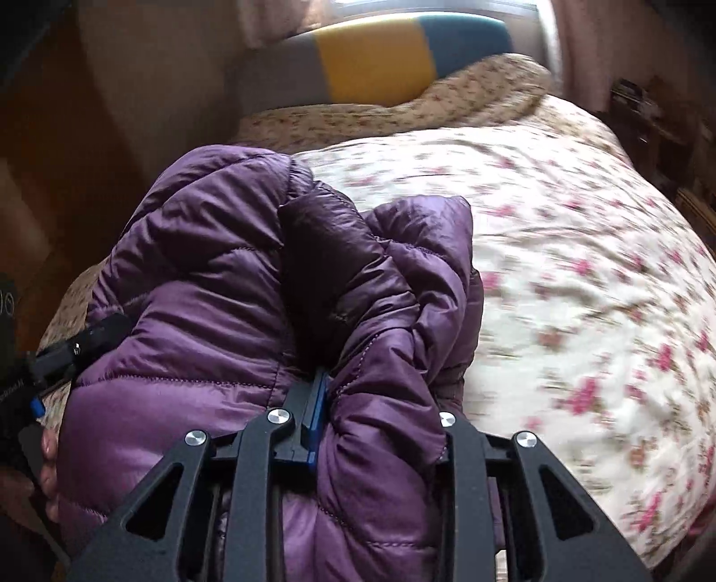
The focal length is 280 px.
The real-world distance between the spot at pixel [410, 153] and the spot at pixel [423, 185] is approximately 110 mm.
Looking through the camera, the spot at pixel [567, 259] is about 207 mm away.
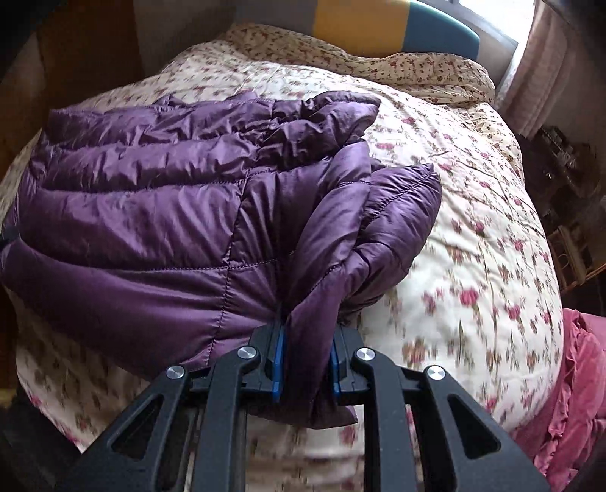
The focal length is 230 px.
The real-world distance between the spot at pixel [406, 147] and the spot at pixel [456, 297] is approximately 227 mm.
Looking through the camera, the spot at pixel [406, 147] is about 297 mm away.
